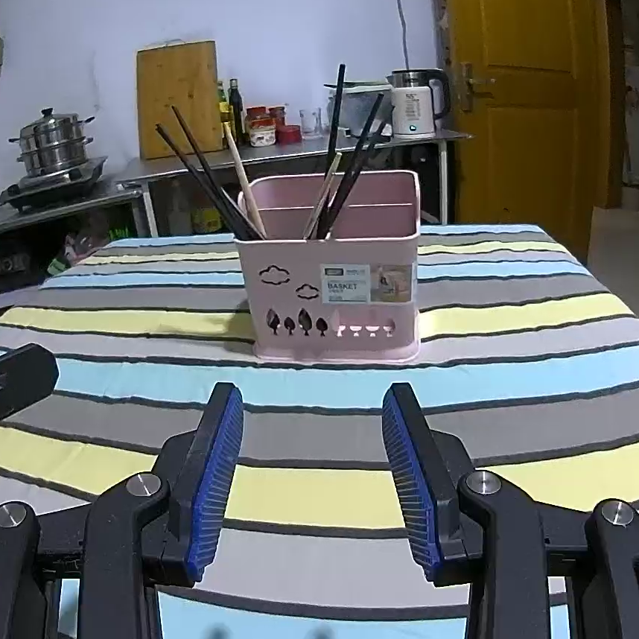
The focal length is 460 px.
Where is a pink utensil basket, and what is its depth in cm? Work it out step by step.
Location: (339, 297)
Endpoints: (241, 266), (415, 266)
Apparent size = 415 - 241 = 174 px
Physical size ≈ 13.8 cm
Depth = focal length · physical size / apparent size = 460 · 13.8 / 174 = 36.5 cm
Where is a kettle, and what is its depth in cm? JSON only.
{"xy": [413, 96], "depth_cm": 140.0}
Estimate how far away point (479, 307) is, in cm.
42.8
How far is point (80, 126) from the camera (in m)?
1.356
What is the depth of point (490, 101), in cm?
157.7
